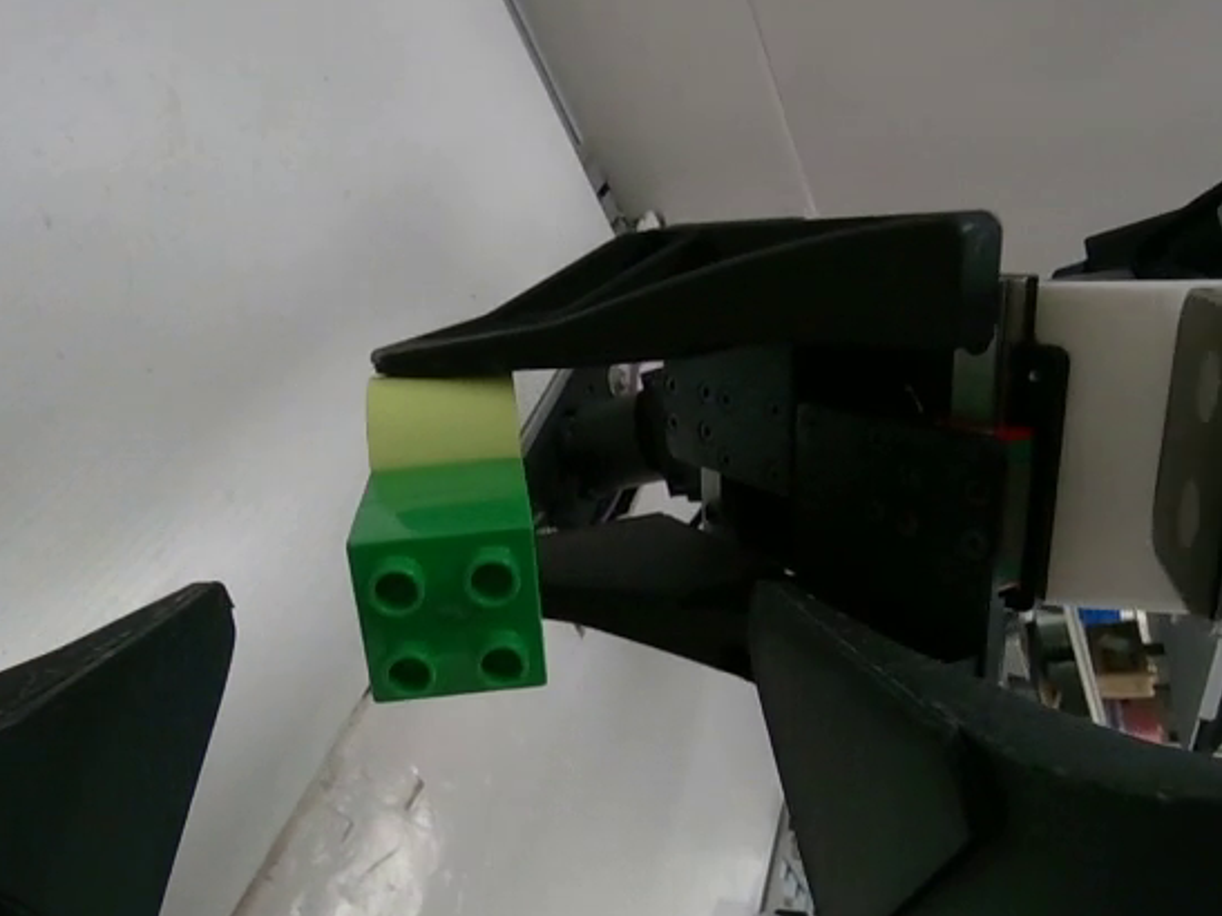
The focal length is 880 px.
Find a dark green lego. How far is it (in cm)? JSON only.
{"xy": [445, 537], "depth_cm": 14.5}
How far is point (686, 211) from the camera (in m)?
0.78
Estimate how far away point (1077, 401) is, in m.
0.15
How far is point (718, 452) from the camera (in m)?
0.22
